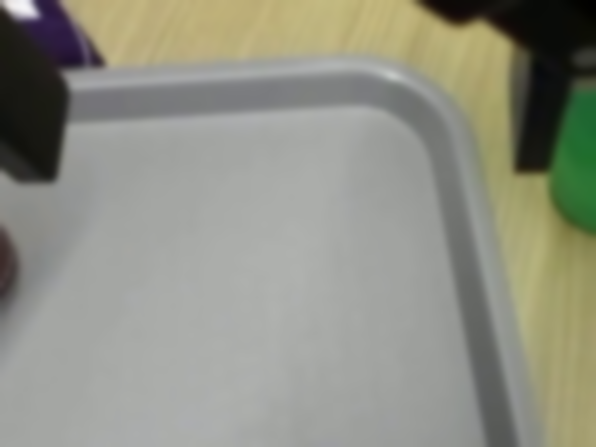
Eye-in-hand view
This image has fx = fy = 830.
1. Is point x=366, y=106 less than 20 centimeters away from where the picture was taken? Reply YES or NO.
NO
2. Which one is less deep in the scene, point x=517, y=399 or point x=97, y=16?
point x=517, y=399
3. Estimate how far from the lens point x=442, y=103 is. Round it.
40 centimeters
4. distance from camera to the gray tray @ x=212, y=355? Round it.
35 centimeters
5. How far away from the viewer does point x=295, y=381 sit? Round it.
35 centimeters
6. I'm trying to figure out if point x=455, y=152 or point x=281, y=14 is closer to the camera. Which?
point x=455, y=152
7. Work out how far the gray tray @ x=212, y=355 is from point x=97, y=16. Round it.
20 centimeters
